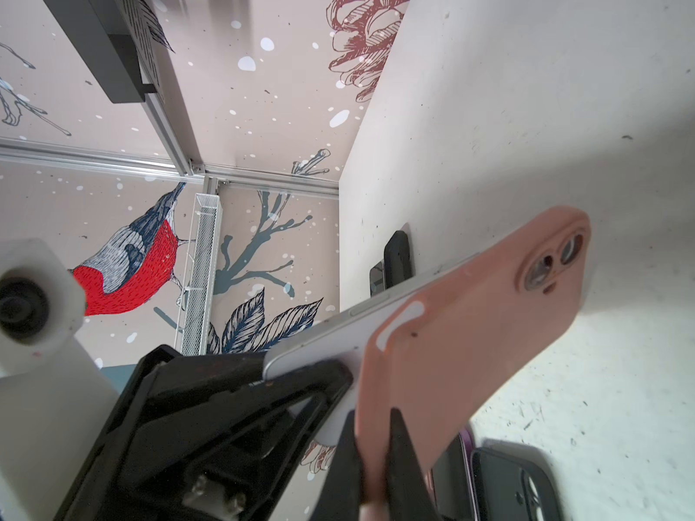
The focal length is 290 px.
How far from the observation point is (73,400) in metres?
0.119

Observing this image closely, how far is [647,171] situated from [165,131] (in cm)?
78.0

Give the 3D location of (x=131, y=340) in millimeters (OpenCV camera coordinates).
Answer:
(-504, 175, 744)

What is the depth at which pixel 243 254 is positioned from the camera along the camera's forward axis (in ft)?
2.766

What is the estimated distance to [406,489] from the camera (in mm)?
62

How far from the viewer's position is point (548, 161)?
0.579 feet

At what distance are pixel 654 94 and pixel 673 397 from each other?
0.128 metres

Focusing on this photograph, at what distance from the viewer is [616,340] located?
5.32 inches

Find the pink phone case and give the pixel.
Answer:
[478,324]

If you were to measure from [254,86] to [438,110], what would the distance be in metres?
0.437

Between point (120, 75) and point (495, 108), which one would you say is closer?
point (495, 108)

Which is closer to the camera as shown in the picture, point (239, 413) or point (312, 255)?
point (239, 413)

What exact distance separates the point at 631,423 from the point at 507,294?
94mm

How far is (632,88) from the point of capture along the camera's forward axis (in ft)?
0.431

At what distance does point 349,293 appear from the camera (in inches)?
27.03

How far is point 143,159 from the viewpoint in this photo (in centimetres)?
81.0

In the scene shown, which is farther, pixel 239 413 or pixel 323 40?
pixel 323 40

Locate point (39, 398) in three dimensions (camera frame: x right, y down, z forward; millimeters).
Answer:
(-100, 42, 106)
